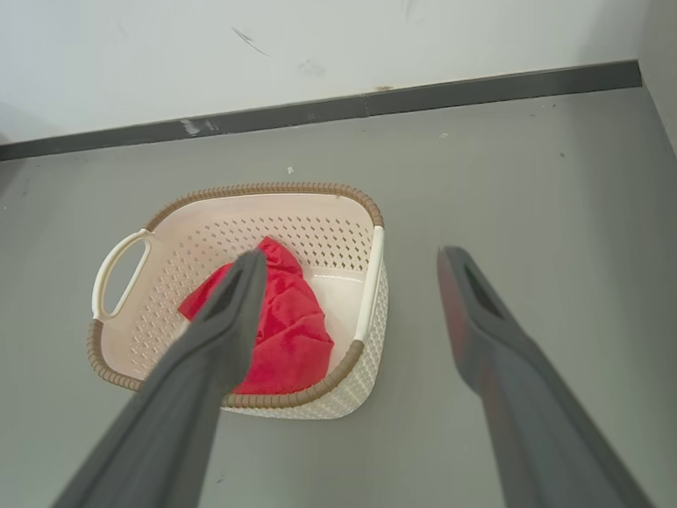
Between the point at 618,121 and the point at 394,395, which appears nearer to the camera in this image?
the point at 394,395

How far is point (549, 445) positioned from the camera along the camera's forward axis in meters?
0.06

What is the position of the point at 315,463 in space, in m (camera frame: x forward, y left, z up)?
(0.440, 0.023, -0.213)

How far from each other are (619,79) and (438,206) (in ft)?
1.02

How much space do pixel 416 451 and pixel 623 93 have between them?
1.822 ft

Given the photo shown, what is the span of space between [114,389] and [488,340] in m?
0.59

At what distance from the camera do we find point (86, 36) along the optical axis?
2.167ft

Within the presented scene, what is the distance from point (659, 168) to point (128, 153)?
88.1 centimetres

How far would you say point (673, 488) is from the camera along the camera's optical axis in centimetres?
35.6

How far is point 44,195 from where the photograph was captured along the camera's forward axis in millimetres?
849

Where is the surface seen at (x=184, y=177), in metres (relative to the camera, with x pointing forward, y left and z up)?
(0.758, 0.274, 0.137)

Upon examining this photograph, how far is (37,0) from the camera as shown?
61.6 cm

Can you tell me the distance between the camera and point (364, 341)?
33.8 cm

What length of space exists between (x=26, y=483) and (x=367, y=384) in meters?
0.45

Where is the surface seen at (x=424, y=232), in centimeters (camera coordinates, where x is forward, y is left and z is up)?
(56.1, -11.2, 3.0)

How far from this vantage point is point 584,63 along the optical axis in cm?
58.3

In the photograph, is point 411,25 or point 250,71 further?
point 250,71

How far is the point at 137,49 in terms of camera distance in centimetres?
67.0

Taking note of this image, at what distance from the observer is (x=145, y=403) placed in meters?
0.07

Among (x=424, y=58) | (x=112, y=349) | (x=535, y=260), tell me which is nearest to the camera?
(x=112, y=349)

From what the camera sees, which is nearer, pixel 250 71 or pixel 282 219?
pixel 282 219

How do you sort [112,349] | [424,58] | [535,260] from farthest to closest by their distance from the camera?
[424,58] > [535,260] > [112,349]

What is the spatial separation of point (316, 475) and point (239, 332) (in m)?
0.40
